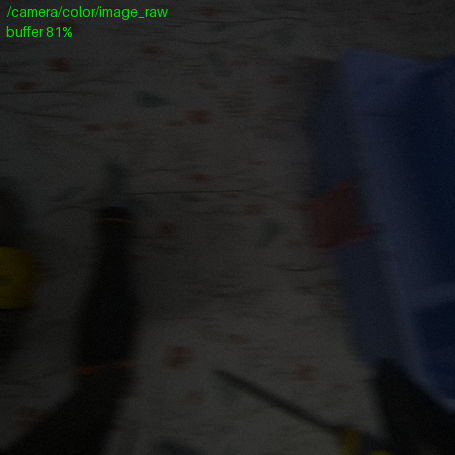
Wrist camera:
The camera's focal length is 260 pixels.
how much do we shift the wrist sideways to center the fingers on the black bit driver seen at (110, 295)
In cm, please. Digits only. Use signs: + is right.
-8.7

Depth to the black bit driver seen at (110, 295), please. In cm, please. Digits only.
16.5

